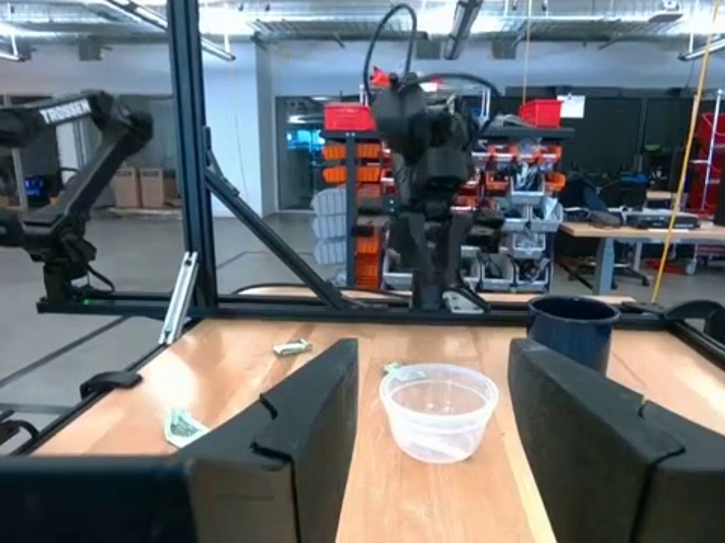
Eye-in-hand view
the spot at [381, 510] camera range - 35.9cm
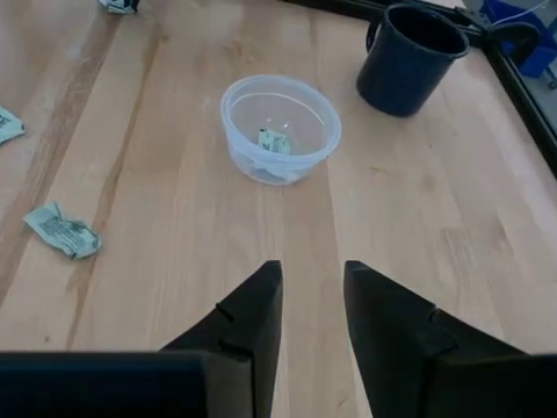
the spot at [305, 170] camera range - 31.5cm
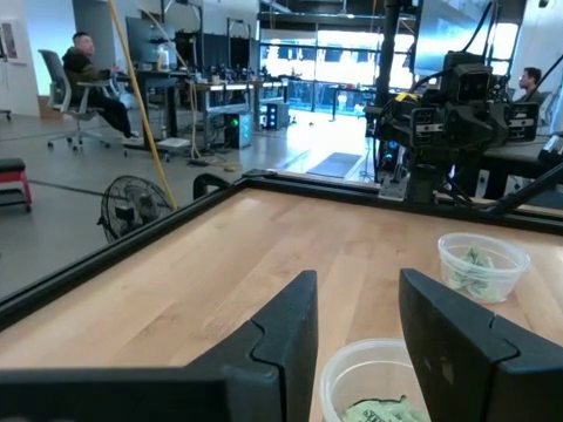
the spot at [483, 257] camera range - 46.1cm
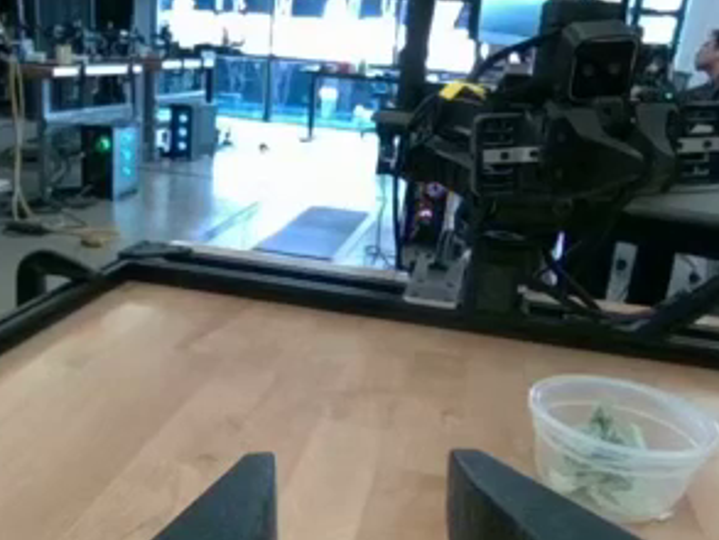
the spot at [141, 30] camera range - 463.4cm
